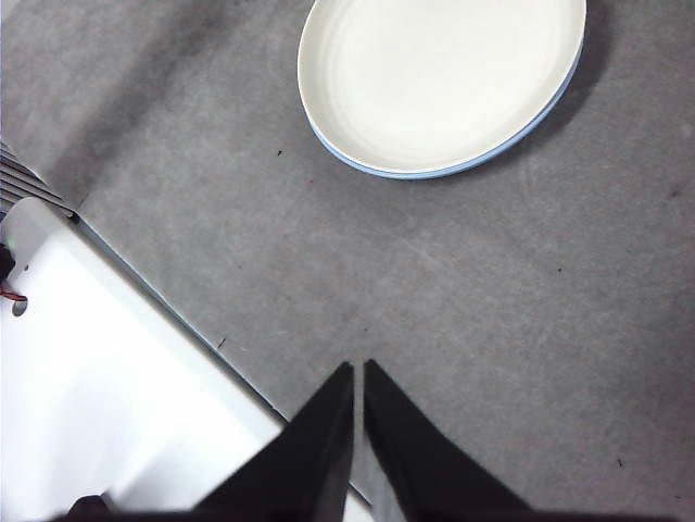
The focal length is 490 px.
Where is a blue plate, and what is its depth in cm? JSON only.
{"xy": [370, 166], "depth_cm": 33.6}
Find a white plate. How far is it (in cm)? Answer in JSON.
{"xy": [439, 78], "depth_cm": 36.0}
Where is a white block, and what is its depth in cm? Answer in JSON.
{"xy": [97, 371], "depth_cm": 39.7}
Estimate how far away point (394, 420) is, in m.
0.090
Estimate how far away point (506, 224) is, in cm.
31.6
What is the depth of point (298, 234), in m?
0.371
